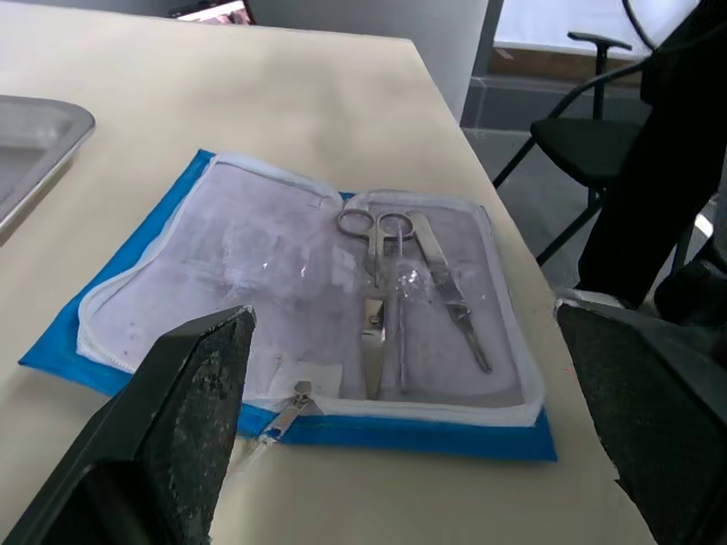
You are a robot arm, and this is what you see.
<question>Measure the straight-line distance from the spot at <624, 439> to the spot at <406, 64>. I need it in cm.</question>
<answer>53.4 cm</answer>
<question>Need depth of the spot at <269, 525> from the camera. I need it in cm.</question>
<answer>13.3 cm</answer>
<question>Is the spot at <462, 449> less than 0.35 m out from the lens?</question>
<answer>Yes</answer>
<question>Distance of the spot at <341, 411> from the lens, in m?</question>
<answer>0.160 m</answer>
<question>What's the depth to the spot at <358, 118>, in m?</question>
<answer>0.392 m</answer>
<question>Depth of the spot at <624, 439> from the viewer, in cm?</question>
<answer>7.7 cm</answer>
